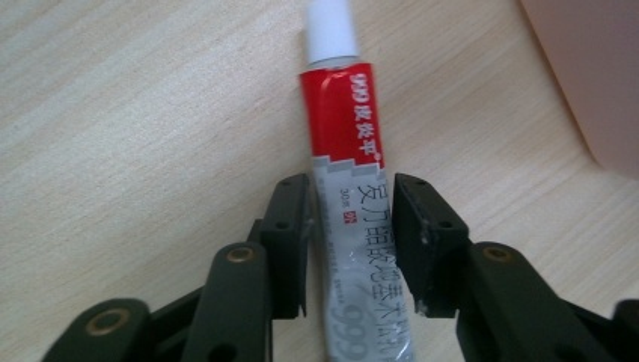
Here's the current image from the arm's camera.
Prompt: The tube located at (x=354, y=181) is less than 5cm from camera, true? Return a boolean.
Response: False

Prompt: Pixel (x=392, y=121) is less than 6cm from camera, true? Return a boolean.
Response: False

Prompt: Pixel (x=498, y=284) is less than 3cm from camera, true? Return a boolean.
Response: False

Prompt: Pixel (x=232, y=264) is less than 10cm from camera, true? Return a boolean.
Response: True

